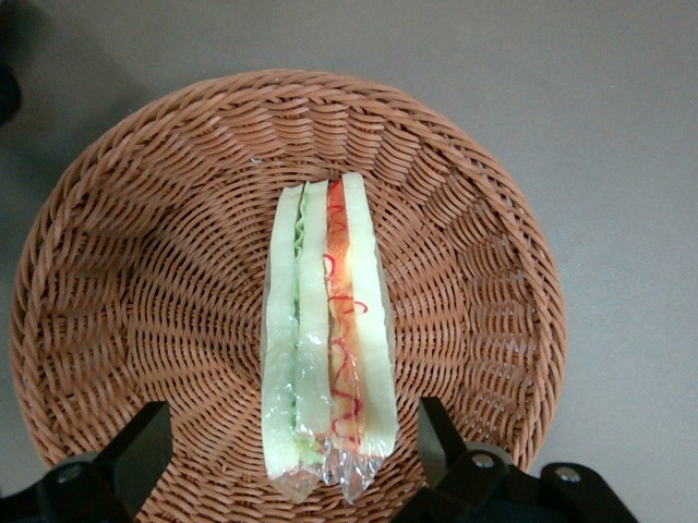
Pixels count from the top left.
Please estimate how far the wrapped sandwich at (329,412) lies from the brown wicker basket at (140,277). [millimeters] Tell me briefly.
Around 167 mm, point to point.
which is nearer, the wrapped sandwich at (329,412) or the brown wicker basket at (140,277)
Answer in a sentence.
The wrapped sandwich is closest.
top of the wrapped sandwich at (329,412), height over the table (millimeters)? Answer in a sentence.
Its top is 132 mm up.
